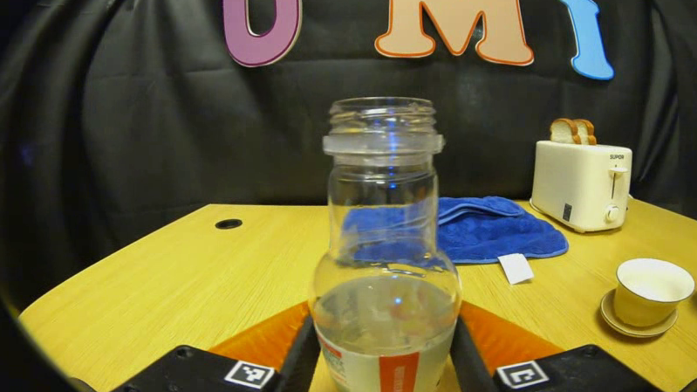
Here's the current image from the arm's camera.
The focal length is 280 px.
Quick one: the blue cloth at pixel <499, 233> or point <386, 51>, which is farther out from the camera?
point <386, 51>
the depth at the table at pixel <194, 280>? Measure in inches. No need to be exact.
12 in
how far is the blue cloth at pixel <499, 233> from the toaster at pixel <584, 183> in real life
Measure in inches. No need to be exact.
7 in
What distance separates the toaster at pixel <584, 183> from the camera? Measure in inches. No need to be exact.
12 in
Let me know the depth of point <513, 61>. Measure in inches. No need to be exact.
17 in
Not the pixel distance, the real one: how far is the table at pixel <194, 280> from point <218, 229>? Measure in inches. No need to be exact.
8 in
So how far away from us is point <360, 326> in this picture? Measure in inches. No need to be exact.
4 in
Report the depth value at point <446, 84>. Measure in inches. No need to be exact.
18 in
